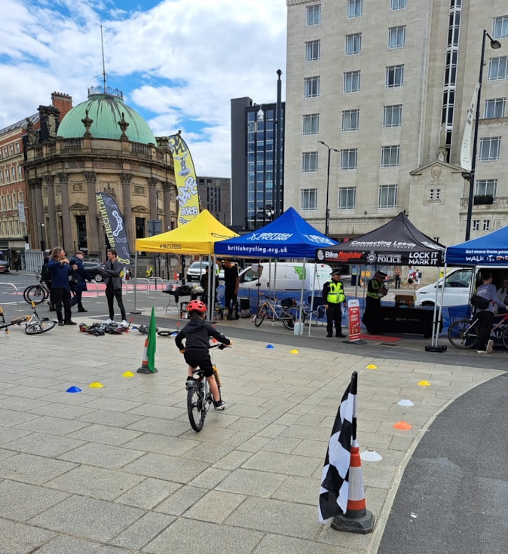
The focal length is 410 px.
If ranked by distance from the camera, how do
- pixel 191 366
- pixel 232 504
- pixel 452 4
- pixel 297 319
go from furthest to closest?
pixel 452 4 > pixel 297 319 > pixel 191 366 > pixel 232 504

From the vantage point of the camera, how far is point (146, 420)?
17.2 ft

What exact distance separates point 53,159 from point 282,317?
4984 centimetres

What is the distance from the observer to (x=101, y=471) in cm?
394

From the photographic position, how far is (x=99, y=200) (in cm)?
1673

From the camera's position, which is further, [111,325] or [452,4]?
[452,4]

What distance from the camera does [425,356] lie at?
9.37 meters

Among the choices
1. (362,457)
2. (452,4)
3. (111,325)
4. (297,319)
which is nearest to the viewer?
(362,457)

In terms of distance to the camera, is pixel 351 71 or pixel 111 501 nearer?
pixel 111 501

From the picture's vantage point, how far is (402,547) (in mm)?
2973

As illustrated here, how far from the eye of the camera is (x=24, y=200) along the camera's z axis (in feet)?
210

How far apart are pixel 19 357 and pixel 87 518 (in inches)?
241

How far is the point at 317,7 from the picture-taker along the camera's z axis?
3939cm

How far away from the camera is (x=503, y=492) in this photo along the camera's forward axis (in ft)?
12.2

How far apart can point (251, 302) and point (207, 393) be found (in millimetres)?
10261

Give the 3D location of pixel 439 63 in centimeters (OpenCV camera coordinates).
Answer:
(1711, -1964, 3714)

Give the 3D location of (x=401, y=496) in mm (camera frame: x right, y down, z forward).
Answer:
(1313, 1954, 3637)

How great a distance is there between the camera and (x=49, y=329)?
10738 millimetres

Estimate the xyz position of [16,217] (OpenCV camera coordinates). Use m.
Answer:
(-39.17, -9.82, 66.99)

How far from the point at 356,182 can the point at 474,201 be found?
1062cm

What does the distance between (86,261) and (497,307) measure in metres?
40.1

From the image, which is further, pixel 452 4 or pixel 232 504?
pixel 452 4

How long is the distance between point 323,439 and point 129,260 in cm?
1330
